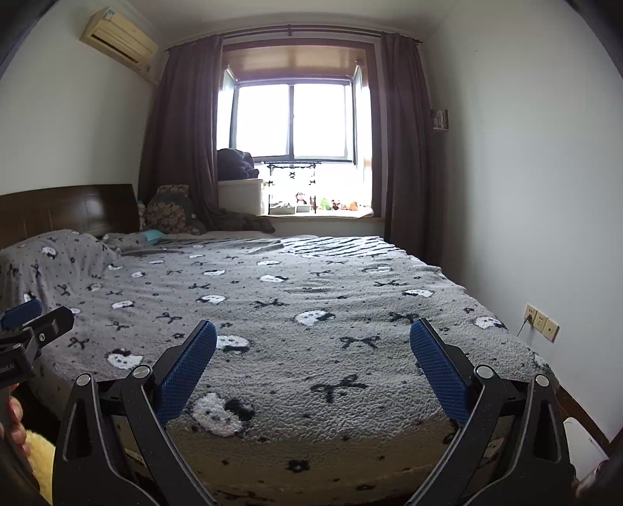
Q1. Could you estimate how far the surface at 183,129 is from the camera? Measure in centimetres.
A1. It's roughly 161.2 cm from the lens.

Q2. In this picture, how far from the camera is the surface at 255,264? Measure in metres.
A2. Approximately 0.983 m.

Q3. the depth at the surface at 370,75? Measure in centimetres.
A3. About 168.0 cm from the camera.

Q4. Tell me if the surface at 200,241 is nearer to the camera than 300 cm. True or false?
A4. True.

